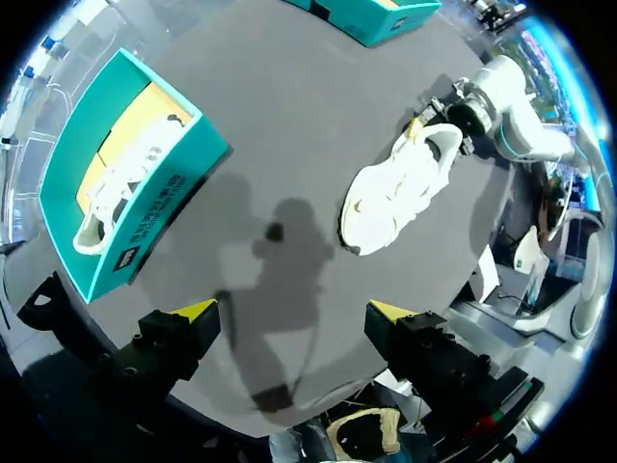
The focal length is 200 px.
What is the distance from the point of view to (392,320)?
7.8cm

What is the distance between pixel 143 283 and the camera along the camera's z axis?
325mm

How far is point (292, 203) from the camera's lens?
34.2 cm

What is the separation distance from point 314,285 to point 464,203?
1.365 feet

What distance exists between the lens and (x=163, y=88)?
167mm

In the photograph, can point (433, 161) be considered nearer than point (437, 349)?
No

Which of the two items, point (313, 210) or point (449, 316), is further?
point (449, 316)

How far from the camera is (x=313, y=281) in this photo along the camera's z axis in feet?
1.19

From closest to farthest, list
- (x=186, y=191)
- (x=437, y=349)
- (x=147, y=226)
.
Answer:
(x=437, y=349) < (x=147, y=226) < (x=186, y=191)

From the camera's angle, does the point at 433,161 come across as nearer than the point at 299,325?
Yes

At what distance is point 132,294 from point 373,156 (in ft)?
1.93

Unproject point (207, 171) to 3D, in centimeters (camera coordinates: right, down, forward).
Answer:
(-16.4, -10.4, 31.8)

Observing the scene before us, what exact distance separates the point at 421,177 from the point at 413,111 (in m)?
0.21

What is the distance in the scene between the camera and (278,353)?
0.38 metres

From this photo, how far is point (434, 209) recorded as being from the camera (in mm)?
377

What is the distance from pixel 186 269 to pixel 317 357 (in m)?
0.33

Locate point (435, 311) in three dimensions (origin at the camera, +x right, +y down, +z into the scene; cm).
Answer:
(34.0, 20.5, 41.1)

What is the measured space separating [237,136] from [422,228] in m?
0.40

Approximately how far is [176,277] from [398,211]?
0.41 m

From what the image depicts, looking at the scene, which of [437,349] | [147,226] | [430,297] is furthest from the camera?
[430,297]

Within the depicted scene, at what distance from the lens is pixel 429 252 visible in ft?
1.27

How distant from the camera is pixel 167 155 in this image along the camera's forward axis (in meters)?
0.18

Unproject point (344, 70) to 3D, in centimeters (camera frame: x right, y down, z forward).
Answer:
(8.8, -32.9, 31.9)
